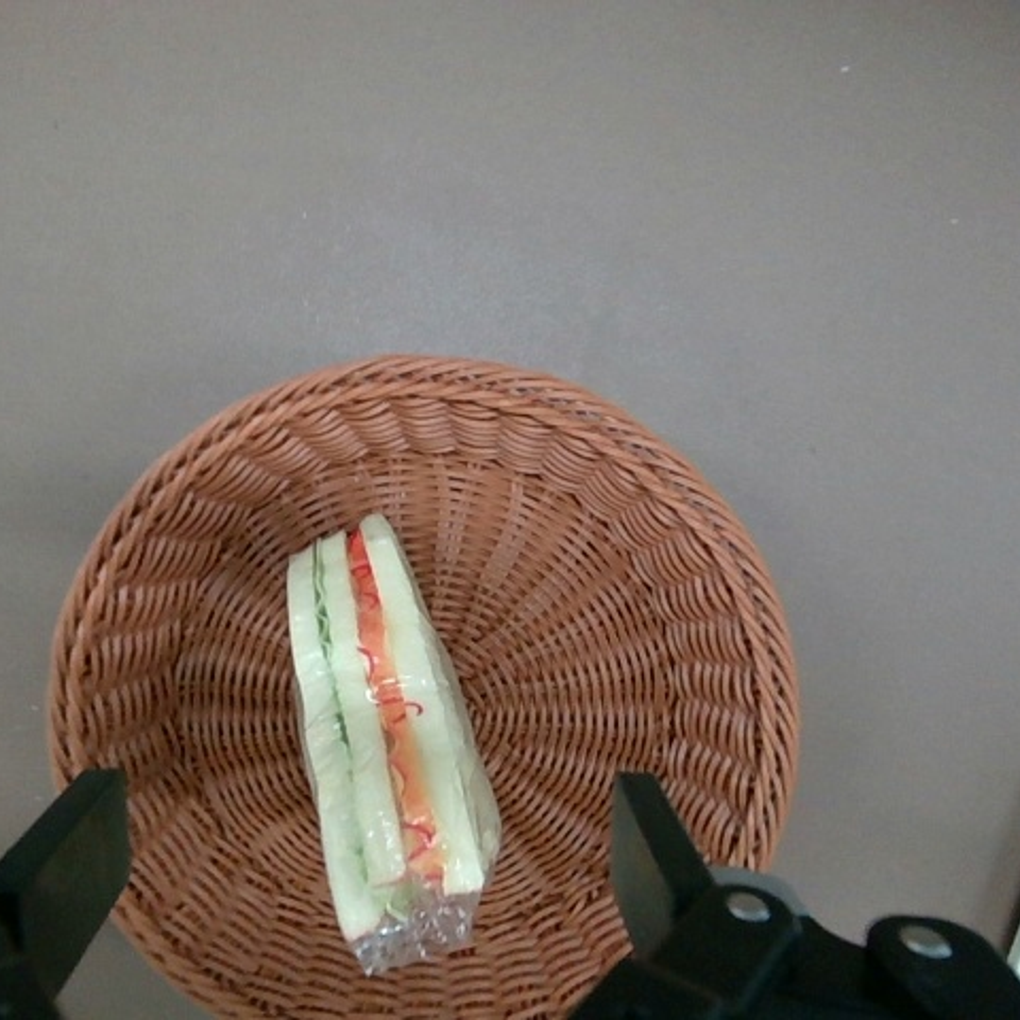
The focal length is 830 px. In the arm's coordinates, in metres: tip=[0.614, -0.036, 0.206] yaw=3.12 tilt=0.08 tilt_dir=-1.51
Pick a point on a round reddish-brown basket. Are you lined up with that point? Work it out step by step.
Round reddish-brown basket: pixel (604, 604)
Going straight down, the gripper lands at: (404, 634)
Gap right in the image ≈ 0.084 m
Gap up in the image ≈ -0.001 m
Image right, in the arm's axes = (cos(yaw), sin(yaw)) = (cos(3.12), sin(3.12)) = (-1.000, 0.022)
Image up, in the arm's axes = (-sin(yaw), cos(yaw)) = (-0.022, -1.000)
Move = gap right * image right + gap up * image up = 0.084 * (-1.000, 0.022) + (-0.001) * (-0.022, -1.000) = (-0.084, 0.003) m
New position = tip + move = (0.614, -0.036) + (-0.084, 0.003) = (0.530, -0.033) m
Distance to move = sqrt((-0.084)^2 + 0.003^2) = 0.084 m
Lined up (within 0.02 m)? 0.084 >= 0.02, so no
